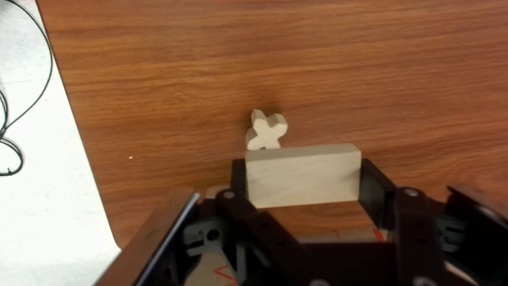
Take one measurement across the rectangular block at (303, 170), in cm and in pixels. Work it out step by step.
Real size ~ 2.9 cm
Endpoints: (302, 147), (306, 204)
Apparent size = sqrt((306 - 302)**2 + (204 - 147)**2) = 57 px
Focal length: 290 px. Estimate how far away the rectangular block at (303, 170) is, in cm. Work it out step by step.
Depth = focal length * real size / apparent size = 290 * 2.9 / 57 = 14.8 cm
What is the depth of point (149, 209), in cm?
24.8
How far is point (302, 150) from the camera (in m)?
0.149
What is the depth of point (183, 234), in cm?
10.3
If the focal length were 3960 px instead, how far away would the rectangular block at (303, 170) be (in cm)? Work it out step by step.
Depth = focal length * real size / apparent size = 3960 * 2.9 / 57 = 201.5 cm
